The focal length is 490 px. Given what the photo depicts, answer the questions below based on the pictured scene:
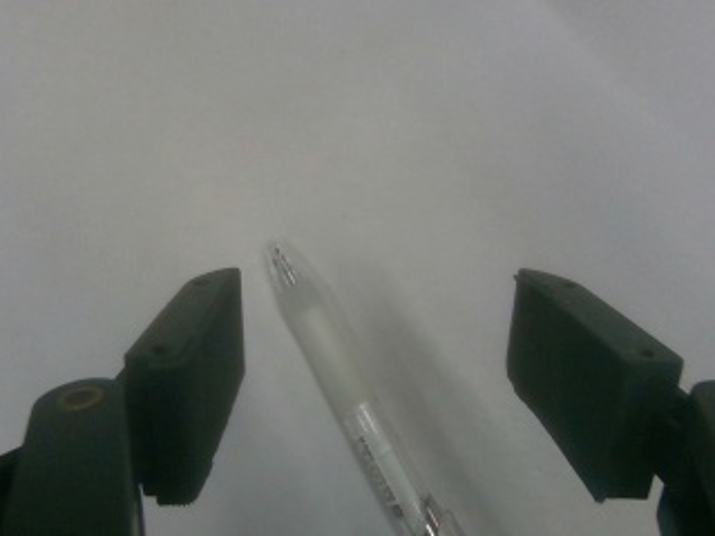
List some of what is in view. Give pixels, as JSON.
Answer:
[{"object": "clear pen-like tube", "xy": [340, 378]}]

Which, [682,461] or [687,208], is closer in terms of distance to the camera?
[682,461]

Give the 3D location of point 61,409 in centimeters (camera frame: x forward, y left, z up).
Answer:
(6.1, 3.9, -1.9)

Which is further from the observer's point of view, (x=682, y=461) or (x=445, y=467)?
(x=445, y=467)

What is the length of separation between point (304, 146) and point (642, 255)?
0.112m

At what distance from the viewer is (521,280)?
0.322 feet

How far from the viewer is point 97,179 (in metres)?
0.155

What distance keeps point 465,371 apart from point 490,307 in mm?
21

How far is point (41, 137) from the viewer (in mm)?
157

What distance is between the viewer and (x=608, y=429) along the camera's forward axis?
7.4cm

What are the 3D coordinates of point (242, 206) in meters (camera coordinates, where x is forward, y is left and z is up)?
(0.155, 0.037, 0.020)

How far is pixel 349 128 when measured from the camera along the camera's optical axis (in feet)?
0.530

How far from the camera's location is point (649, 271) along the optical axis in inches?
6.08

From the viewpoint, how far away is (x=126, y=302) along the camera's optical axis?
147 mm

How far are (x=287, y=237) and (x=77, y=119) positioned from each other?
84 mm

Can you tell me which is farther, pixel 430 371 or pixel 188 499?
pixel 430 371

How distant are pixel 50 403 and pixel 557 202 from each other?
0.147 m

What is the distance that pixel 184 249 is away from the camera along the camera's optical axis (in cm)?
15.1
